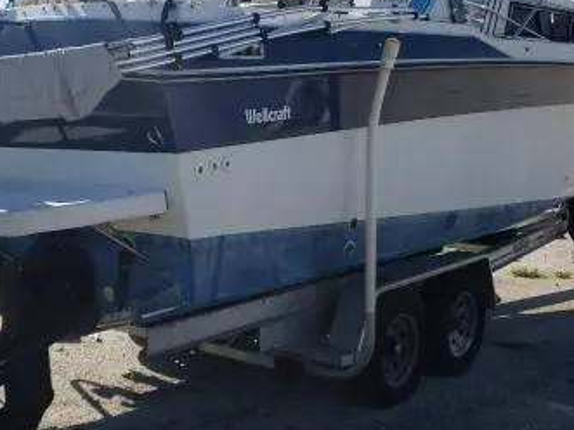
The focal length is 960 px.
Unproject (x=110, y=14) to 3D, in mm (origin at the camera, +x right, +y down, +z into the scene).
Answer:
(-843, -955, 4504)

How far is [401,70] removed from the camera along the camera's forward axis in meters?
5.41

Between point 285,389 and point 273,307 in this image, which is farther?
point 285,389

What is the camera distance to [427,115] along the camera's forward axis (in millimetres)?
5747

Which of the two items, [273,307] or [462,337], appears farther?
[462,337]

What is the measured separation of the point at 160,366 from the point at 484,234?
2.36 meters

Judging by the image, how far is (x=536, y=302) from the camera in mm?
8398

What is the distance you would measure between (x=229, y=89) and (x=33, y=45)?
1054 millimetres

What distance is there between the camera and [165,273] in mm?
4450

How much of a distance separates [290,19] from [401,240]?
5.35 ft

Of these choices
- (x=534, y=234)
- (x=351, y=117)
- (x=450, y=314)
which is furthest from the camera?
(x=534, y=234)

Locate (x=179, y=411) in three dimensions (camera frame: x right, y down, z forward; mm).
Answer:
(-611, 1113, 5480)

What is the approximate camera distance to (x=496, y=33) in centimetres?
647

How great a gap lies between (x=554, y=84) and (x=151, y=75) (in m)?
3.82

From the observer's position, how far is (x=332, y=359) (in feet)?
16.7

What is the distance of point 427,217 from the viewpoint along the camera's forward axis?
5.97 m

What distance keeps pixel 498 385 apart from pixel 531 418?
2.14 feet

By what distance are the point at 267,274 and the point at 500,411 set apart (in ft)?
5.48

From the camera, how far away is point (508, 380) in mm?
6208

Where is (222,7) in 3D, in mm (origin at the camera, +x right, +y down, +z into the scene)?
(-308, -996, 4572)

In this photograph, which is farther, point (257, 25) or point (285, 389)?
point (285, 389)

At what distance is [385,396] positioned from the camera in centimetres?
555

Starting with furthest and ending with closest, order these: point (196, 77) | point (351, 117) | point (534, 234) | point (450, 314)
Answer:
point (534, 234)
point (450, 314)
point (351, 117)
point (196, 77)
